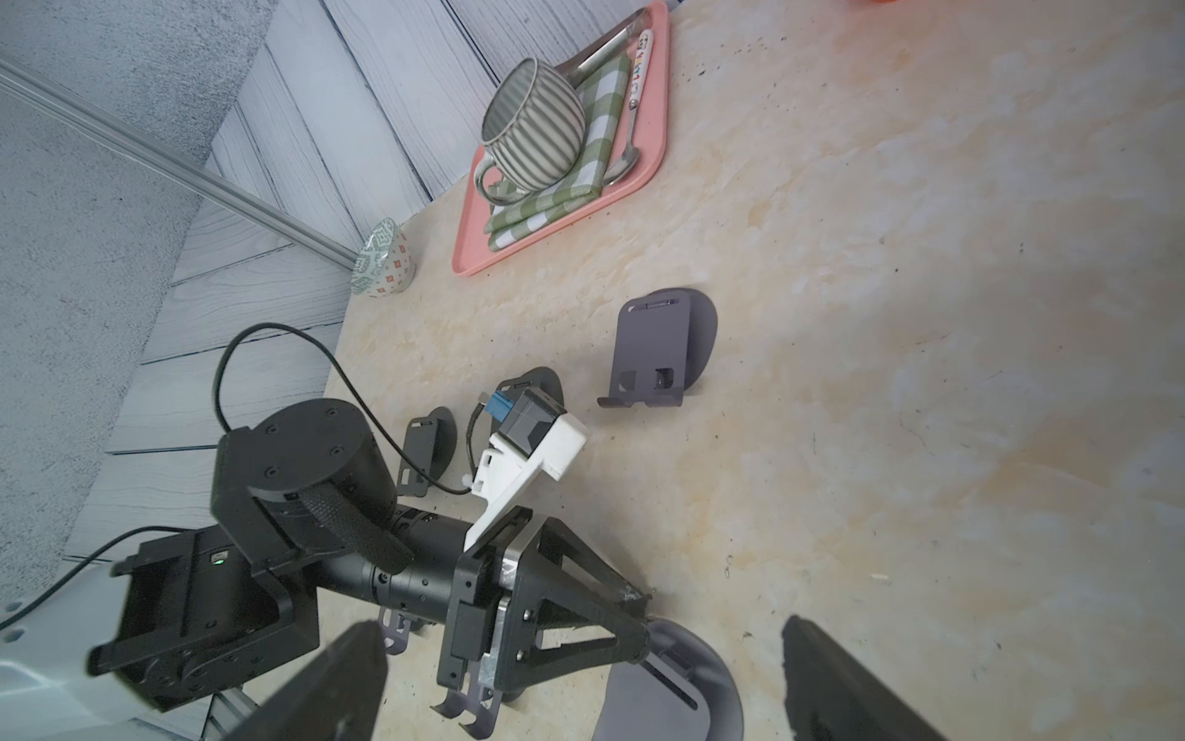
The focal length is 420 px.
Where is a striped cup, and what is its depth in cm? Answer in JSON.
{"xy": [532, 125], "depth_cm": 37.9}
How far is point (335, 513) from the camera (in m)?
0.193
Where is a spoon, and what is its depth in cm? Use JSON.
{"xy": [627, 160], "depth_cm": 37.8}
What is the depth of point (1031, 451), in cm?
17.6
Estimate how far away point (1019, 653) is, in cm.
16.3
